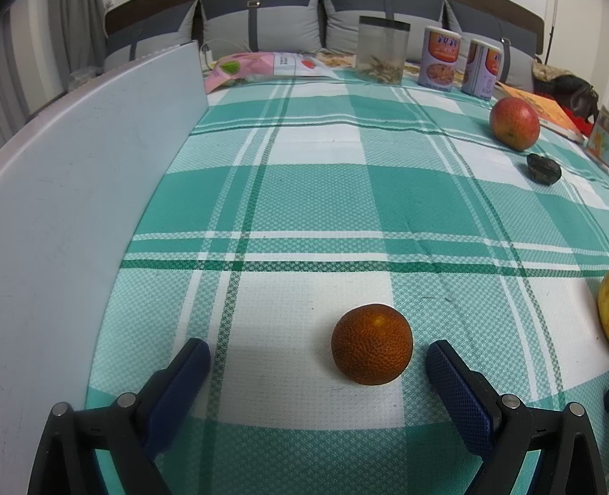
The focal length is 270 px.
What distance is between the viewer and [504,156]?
225 millimetres

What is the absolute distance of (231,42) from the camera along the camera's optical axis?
0.908 m

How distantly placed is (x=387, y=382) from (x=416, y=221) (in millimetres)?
102

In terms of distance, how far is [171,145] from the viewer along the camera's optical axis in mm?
220

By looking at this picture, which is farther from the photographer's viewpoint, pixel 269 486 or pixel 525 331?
pixel 525 331

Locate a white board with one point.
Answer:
(68,223)

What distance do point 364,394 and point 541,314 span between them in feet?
0.381

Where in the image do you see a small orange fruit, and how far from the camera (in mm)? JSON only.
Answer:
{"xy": [372, 344], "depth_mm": 86}

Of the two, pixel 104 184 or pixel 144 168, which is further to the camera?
pixel 144 168

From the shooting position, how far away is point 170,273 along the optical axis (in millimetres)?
140

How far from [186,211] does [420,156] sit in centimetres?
19.0

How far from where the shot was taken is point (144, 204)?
180 millimetres

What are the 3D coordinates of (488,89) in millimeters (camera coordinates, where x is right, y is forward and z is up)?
(335, 357, 306)

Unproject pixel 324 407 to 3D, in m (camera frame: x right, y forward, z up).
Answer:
(0.007, 0.093, -0.062)

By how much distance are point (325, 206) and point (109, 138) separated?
0.483 feet

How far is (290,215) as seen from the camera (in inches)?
6.47

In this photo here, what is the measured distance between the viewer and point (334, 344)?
3.76 inches

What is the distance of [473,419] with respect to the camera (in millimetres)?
60

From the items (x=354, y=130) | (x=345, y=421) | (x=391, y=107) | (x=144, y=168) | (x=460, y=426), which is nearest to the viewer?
(x=460, y=426)
